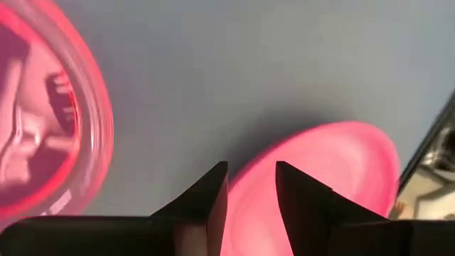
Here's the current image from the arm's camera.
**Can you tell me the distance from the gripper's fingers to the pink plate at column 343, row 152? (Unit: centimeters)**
13.3 cm

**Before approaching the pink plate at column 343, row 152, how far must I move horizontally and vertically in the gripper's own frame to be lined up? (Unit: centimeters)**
right by 9.2 cm and down by 3.3 cm

